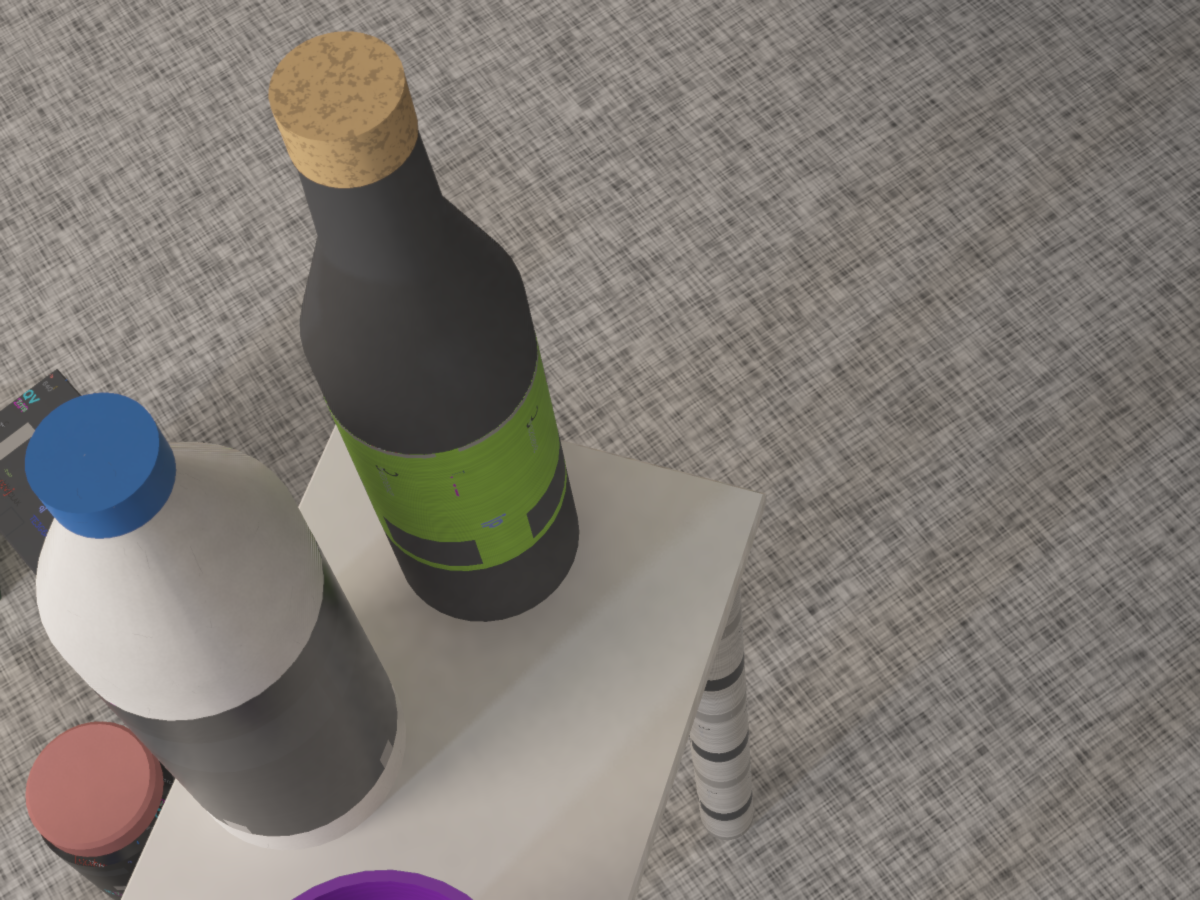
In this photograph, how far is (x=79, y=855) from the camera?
79.0 cm

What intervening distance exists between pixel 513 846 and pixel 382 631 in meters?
0.083

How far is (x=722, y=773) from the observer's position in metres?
0.766

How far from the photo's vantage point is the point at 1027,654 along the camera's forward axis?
88.1 centimetres

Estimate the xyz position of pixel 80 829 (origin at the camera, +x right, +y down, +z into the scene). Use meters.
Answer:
(-0.218, 0.159, 0.782)

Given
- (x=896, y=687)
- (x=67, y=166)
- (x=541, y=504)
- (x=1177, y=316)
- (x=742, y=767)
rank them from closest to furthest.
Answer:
(x=541, y=504) → (x=742, y=767) → (x=896, y=687) → (x=1177, y=316) → (x=67, y=166)

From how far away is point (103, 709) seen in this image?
2.985 ft

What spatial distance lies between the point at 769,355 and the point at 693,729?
29.0 centimetres

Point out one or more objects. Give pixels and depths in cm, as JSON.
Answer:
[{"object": "jar", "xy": [97, 800], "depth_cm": 78.7}]

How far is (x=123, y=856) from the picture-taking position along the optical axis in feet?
2.606

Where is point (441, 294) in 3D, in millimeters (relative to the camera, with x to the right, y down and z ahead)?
(-38, -38, 453)

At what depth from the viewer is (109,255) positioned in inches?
40.82

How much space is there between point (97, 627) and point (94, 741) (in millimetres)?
385

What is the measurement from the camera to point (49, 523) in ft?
2.695

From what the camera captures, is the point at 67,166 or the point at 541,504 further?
the point at 67,166

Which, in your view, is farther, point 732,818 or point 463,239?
point 732,818

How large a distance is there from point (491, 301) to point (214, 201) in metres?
0.618

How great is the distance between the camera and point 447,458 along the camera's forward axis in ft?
1.629
